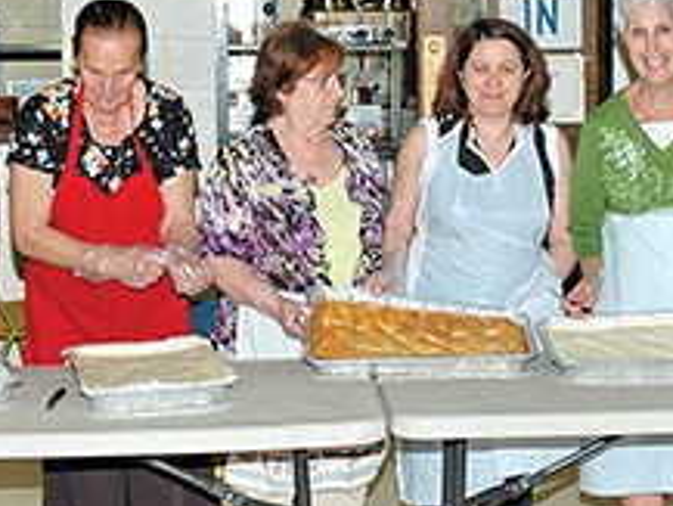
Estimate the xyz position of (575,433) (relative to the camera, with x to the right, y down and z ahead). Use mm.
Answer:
(415, 314, 3290)

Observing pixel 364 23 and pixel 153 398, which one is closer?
pixel 153 398

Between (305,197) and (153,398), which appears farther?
(305,197)

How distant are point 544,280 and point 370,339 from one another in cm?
71

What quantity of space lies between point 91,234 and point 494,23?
38.8 inches

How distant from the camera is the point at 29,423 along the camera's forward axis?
10.9 feet

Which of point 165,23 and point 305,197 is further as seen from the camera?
point 165,23

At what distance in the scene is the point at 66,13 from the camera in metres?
7.08

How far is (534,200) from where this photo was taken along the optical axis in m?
4.21

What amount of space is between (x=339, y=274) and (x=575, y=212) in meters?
0.55

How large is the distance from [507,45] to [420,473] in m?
0.97

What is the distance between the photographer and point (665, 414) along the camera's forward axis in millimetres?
3284

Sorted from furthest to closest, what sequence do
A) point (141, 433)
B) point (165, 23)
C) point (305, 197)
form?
1. point (165, 23)
2. point (305, 197)
3. point (141, 433)

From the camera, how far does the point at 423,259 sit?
4.28 meters

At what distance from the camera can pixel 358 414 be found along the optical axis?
3315mm

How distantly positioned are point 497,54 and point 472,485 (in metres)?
0.97

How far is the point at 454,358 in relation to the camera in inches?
142

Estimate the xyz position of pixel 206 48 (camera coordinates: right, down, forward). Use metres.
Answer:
(-0.48, -0.76, 7.06)

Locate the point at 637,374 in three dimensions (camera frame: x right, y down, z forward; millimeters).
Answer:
(561, 227, 3517)

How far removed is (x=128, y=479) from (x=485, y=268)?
0.90 metres

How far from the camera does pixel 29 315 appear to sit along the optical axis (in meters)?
4.27

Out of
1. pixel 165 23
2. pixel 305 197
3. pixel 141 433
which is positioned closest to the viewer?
pixel 141 433

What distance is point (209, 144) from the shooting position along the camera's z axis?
7143 mm
